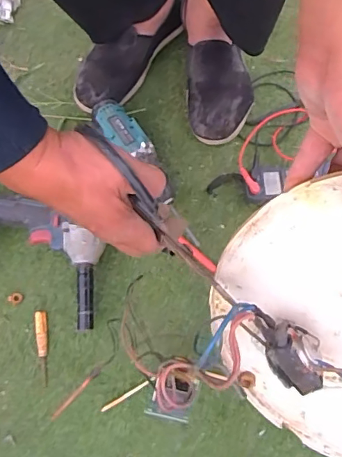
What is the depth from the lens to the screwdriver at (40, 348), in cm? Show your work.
Opposite edges: (39, 310), (45, 386)
Physical size parallel to the image plane ≈ 9.6 cm
Apparent size = √((45 - 39)² + (386 - 310)²) = 76 px
Focal length ≈ 470 px
Depth = focal length · physical size / apparent size = 470 · 9.6 / 76 = 59.4 cm
